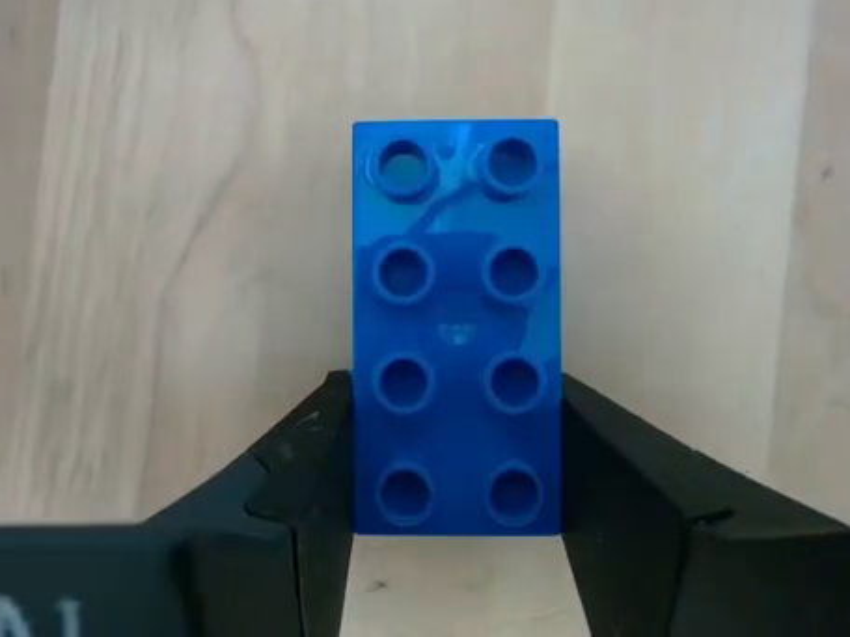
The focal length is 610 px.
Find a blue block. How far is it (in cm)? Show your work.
Position in the image: (455, 183)
Edges: (456, 121), (456, 533)
Span in the image = 533 - 121 = 412 px
Real span: about 6.0 cm
Depth = focal length * real span / span in the image = 610 * 6.0 / 412 = 8.9 cm
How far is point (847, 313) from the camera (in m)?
0.104
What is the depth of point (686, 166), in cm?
10.6
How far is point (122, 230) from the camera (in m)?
0.110
